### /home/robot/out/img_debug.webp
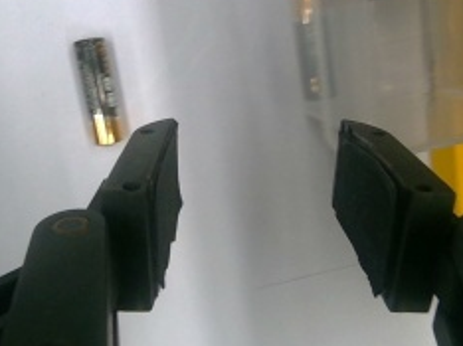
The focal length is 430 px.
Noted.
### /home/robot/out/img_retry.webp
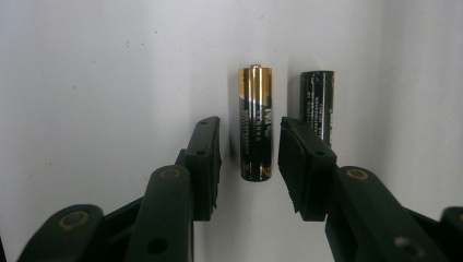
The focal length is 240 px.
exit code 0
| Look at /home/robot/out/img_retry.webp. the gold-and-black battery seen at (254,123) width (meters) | 0.012 |
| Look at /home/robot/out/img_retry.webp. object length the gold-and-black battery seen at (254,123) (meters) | 0.045 |
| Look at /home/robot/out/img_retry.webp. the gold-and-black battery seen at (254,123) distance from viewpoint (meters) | 0.089 |
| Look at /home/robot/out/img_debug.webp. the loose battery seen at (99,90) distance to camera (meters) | 0.196 |
